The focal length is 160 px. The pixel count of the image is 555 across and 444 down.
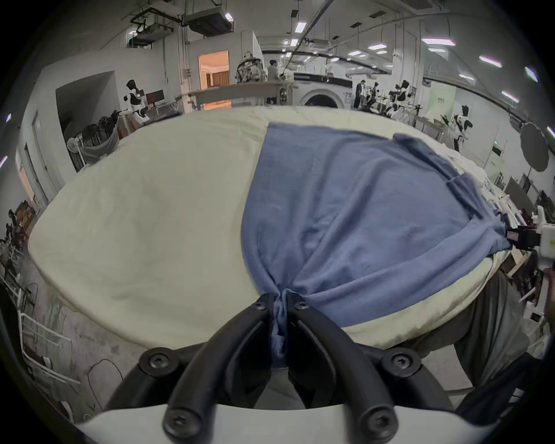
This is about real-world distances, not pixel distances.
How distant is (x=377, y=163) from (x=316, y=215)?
0.671ft

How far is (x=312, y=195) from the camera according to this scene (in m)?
0.19

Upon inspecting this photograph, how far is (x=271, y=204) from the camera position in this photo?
0.18 metres

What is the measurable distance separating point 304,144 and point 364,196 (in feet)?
0.57

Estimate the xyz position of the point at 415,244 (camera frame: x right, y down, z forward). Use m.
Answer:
(0.154, 0.025, 0.141)

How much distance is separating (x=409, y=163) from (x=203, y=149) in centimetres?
45.9

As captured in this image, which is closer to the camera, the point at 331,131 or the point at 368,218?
the point at 368,218

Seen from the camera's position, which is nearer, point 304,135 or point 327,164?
point 327,164

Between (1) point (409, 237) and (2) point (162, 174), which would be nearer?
(1) point (409, 237)

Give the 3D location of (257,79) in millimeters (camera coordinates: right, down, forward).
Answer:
(-176, -1224, 1048)

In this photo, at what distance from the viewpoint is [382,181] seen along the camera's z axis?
220 mm

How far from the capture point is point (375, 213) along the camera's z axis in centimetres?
17.5

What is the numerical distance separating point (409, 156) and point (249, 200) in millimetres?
439

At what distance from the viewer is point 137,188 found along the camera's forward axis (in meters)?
0.20

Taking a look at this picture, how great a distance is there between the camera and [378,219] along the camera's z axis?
16.9cm

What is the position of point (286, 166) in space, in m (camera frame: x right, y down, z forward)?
(0.013, -0.082, 0.234)

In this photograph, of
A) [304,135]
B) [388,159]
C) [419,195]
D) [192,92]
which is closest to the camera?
[419,195]

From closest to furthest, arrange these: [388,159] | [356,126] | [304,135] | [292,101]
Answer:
[388,159] < [304,135] < [356,126] < [292,101]

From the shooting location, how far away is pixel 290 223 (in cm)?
16.0

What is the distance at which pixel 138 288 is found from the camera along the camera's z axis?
11.0cm

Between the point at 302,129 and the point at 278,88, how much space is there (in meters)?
1.10

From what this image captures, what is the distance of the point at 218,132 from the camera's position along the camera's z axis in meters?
0.37

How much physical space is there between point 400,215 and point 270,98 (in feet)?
4.84
